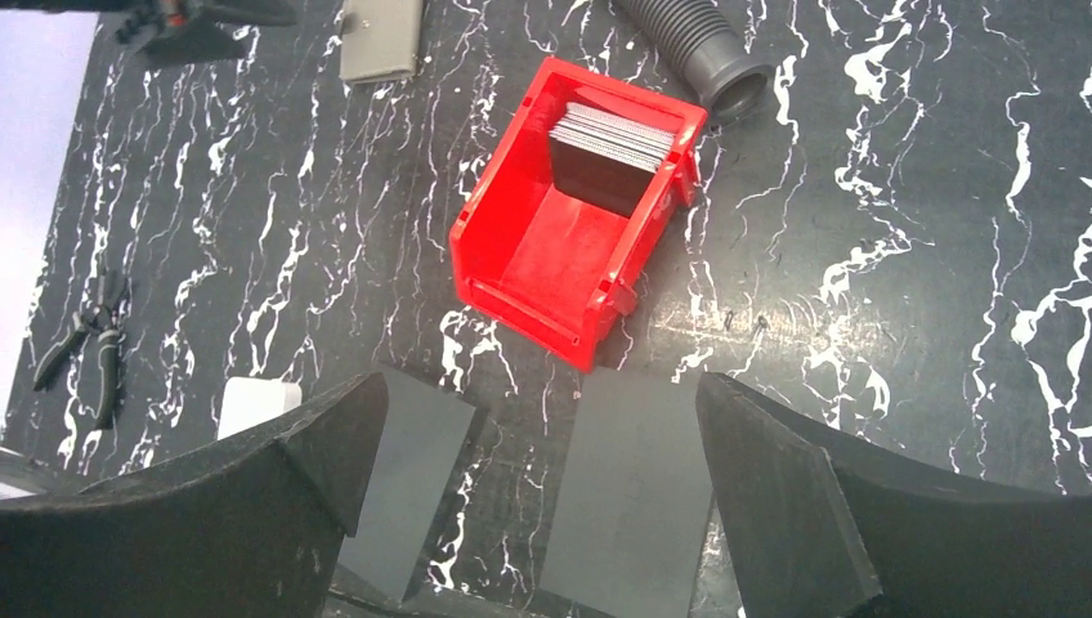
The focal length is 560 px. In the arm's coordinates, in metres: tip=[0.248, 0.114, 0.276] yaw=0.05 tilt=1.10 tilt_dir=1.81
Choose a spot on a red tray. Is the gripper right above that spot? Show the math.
Red tray: at (547, 254)
Going straight down, the gripper lands at: (669, 407)
Error right in the picture ≈ -0.092 m
Error up in the picture ≈ 0.122 m
Picture right, in the arm's axes = (cos(yaw), sin(yaw)) = (cos(0.05), sin(0.05)) = (0.999, 0.050)
Picture up, in the arm's axes = (-sin(yaw), cos(yaw)) = (-0.050, 0.999)
Move = error right × picture right + error up × picture up = -0.092 × (0.999, 0.050) + 0.122 × (-0.050, 0.999) = (-0.098, 0.117) m
New position = tip + move = (0.248, 0.114) + (-0.098, 0.117) = (0.150, 0.231) m
Length of the move = √((-0.098)² + 0.117²) = 0.153 m
Lined up (within 0.02 m)? 0.153 ≥ 0.02, so no
